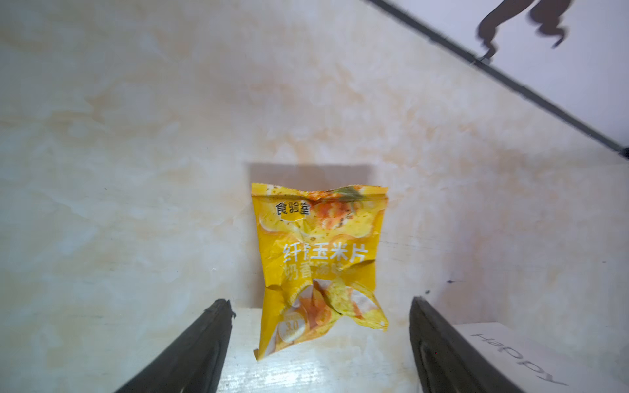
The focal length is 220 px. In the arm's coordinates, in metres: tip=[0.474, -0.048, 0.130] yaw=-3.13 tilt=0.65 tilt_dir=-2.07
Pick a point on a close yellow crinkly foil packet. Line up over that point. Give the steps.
Close yellow crinkly foil packet: pixel (317, 228)
Going straight down, the gripper lands at: (275, 263)
Gap right in the image ≈ 0.037 m
Gap up in the image ≈ 0.026 m
Image right, in the arm's axes = (cos(yaw), sin(yaw)) = (cos(-3.13), sin(-3.13)) = (-1.000, -0.012)
Image up, in the arm's axes = (-sin(yaw), cos(yaw)) = (0.012, -1.000)
Move = gap right × image right + gap up × image up = 0.037 × (-1.000, -0.012) + 0.026 × (0.012, -1.000) = (-0.037, -0.026) m
Goal = tip + move = (0.474, -0.048) + (-0.037, -0.026) = (0.437, -0.074) m
Length of the move = √((-0.037)² + (-0.026)²) = 0.045 m
Lined up before the move (within 0.02 m)? 0.045 ≥ 0.02, so no
